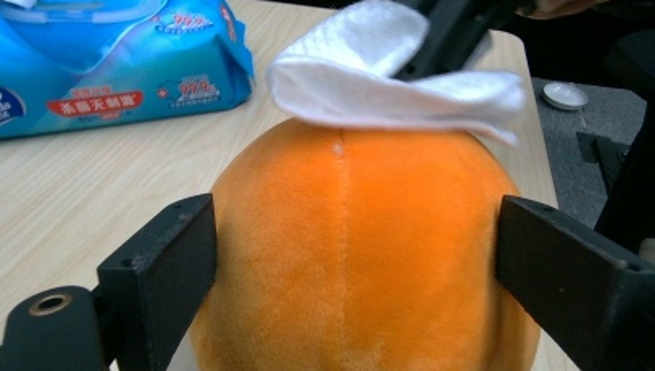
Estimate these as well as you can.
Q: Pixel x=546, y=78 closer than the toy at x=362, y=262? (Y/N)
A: N
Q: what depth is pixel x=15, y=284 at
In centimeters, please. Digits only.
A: 17.8
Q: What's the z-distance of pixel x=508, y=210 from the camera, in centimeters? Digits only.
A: 8.8
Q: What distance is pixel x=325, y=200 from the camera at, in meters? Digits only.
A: 0.082
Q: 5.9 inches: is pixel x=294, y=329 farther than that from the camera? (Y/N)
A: N
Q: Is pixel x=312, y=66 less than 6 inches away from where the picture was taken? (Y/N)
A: Y
